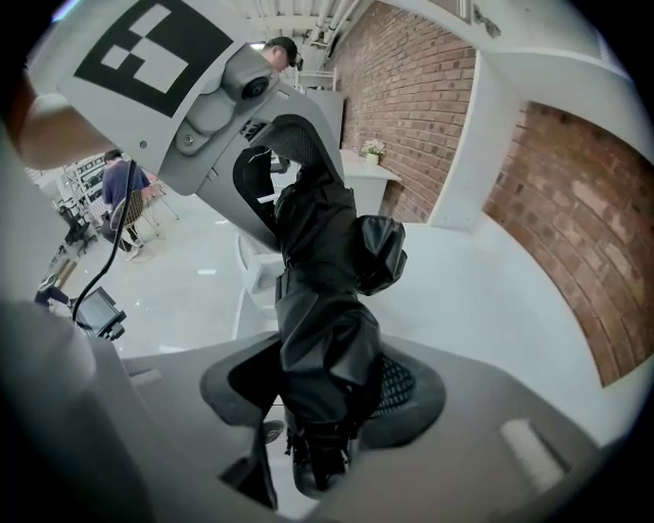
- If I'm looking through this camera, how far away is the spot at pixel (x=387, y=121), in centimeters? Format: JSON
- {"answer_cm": 92.0}
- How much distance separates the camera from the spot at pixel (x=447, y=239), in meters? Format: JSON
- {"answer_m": 0.401}
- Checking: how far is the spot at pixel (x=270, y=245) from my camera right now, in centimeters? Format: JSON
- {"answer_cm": 14.9}
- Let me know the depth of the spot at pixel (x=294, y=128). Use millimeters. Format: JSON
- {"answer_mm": 115}
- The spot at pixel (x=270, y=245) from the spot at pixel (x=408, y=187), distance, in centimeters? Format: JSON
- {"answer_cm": 106.9}
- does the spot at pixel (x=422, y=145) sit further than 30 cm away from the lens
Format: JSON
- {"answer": true}
